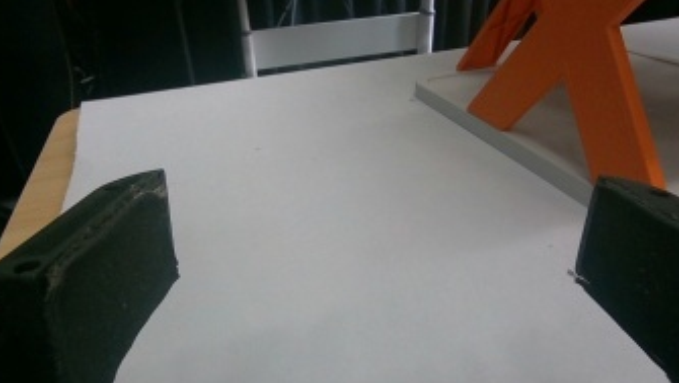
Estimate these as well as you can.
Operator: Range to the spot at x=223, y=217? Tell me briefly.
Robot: Close to 22.9 cm.
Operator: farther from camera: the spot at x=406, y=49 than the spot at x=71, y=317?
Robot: yes
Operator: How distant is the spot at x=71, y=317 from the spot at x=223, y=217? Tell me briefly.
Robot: ~16.7 cm
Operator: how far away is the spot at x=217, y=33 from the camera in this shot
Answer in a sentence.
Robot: Its depth is about 207.7 cm.
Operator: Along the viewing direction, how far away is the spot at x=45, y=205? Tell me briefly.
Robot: 27.6 cm, roughly.
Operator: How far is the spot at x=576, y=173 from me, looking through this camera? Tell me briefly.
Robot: 23.2 cm or so.
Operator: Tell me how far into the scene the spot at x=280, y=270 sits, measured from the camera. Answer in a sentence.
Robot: The spot at x=280, y=270 sits about 19.4 cm away.
